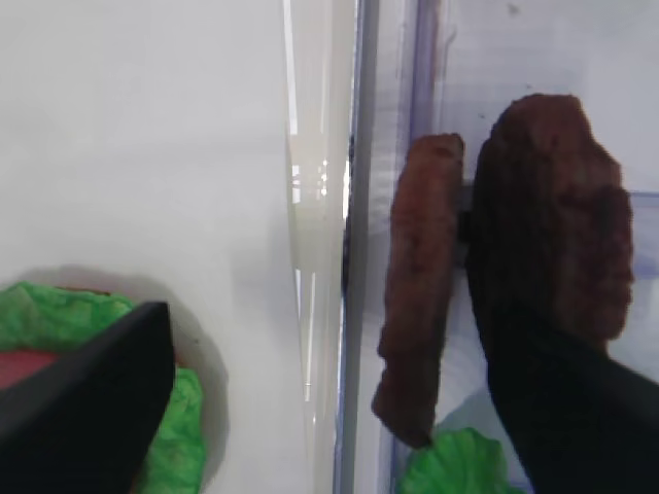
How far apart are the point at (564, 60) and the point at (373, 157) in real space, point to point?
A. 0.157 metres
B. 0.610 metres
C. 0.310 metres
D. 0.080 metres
D
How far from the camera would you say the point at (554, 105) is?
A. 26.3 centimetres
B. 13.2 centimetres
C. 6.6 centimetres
B
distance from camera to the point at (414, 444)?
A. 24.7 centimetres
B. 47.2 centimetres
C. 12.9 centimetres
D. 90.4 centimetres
C
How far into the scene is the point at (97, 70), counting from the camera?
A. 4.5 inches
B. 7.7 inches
B
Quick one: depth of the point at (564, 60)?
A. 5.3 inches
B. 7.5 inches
B
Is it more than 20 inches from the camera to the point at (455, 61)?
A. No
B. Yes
A
